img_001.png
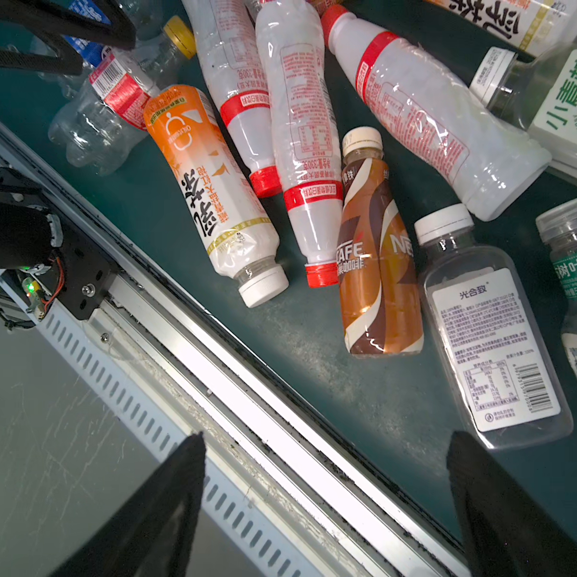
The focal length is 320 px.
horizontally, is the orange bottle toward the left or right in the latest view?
Right

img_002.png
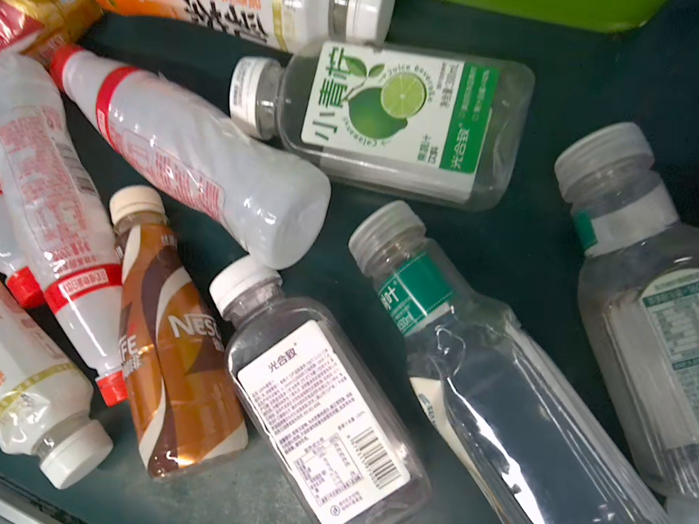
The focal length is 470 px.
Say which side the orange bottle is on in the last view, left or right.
Left

